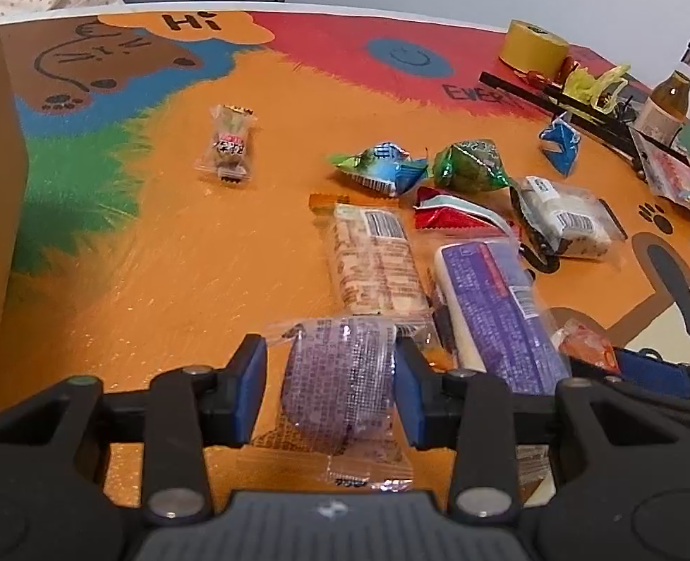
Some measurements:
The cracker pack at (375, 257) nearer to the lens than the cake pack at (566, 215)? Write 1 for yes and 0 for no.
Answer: 1
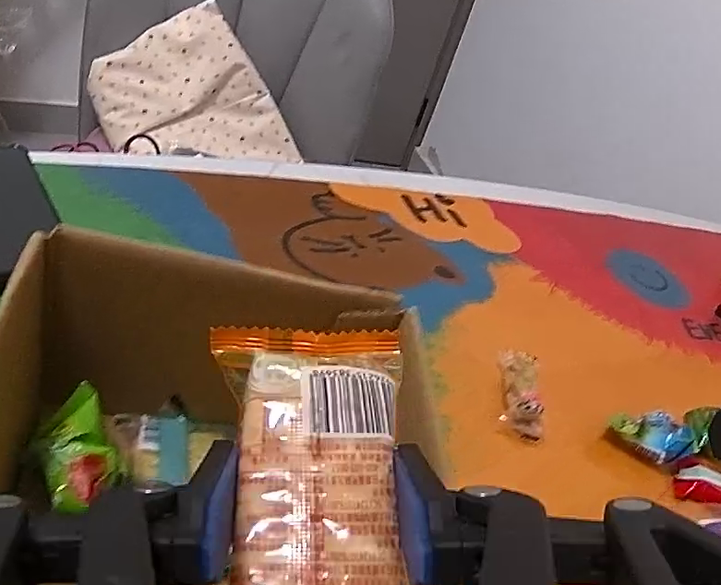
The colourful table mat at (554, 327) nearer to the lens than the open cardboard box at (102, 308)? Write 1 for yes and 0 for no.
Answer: 0
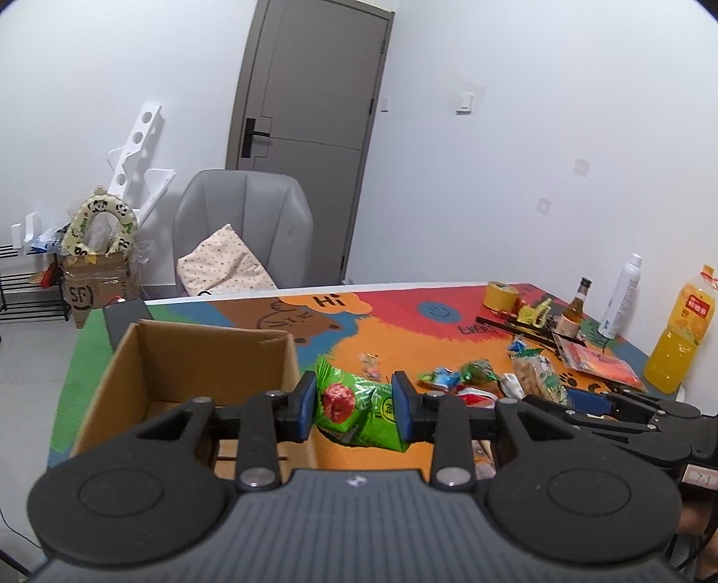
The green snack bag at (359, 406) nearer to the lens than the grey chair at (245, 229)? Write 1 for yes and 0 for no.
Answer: 1
